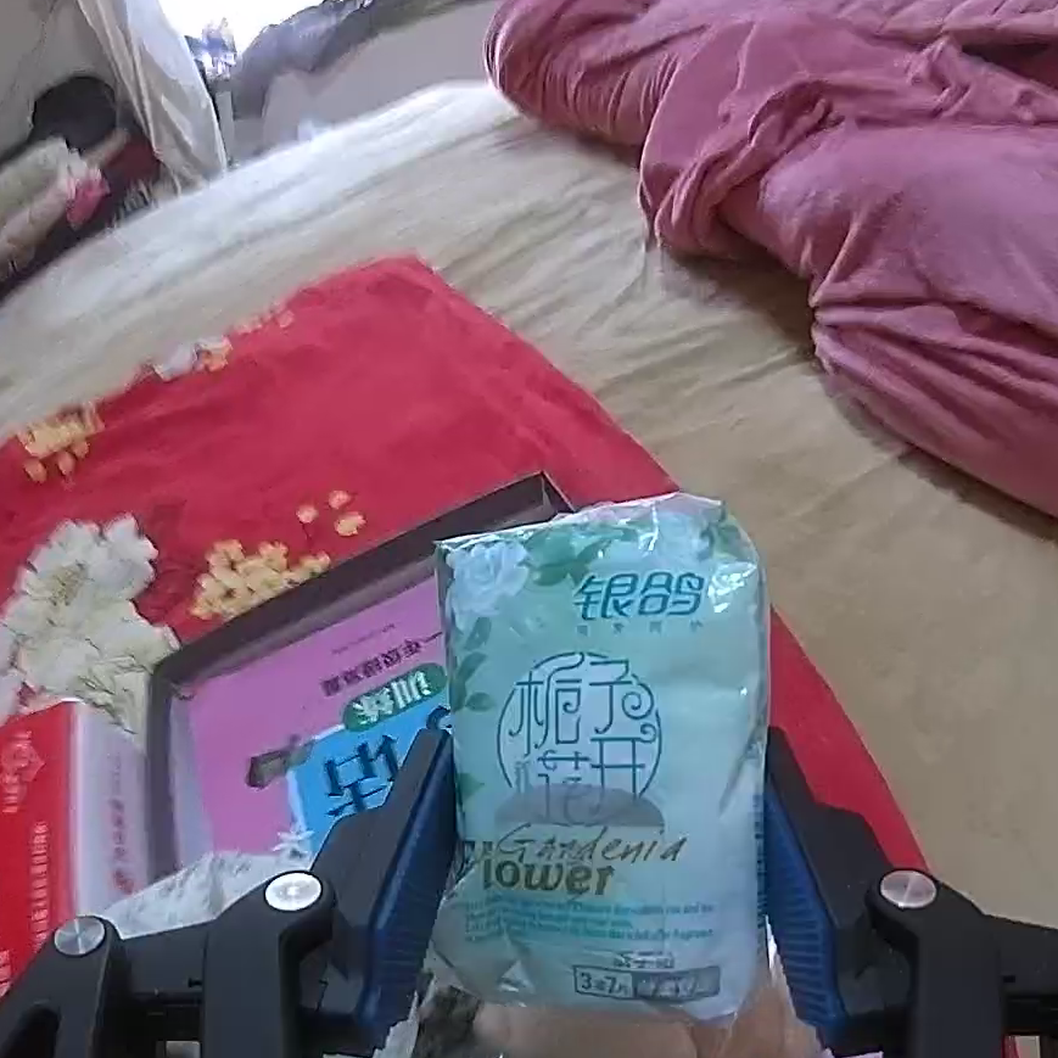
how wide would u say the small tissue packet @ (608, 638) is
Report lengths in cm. 4.4
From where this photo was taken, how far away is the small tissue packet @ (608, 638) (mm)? 105
